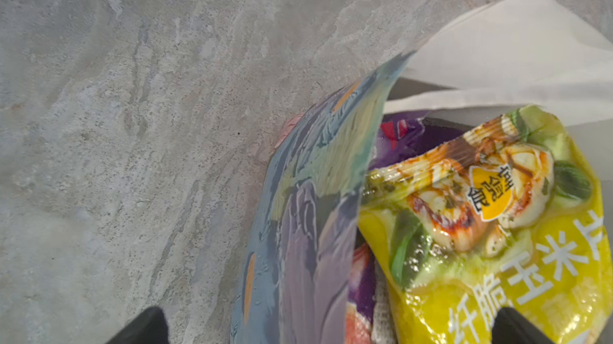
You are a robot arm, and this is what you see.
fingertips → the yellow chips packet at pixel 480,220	3 inches
